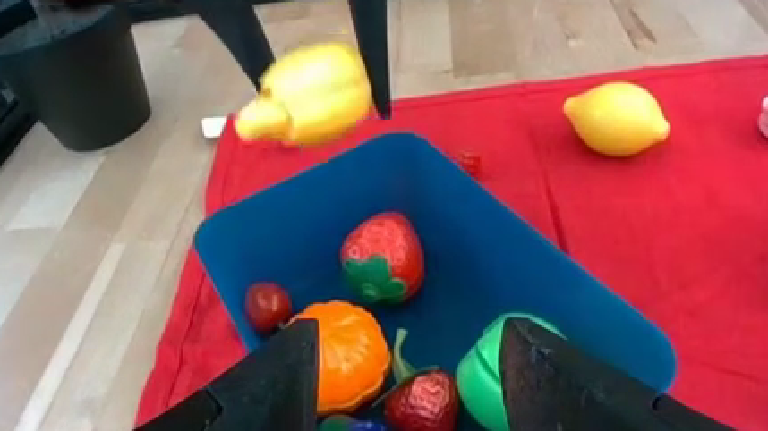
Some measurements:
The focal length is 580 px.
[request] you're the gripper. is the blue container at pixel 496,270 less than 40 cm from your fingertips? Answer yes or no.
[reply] Yes
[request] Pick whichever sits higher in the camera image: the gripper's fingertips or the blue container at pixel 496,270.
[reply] The blue container at pixel 496,270
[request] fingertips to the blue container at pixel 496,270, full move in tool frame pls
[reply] 5.5 cm to the right / 5.1 cm down / 16.4 cm forward
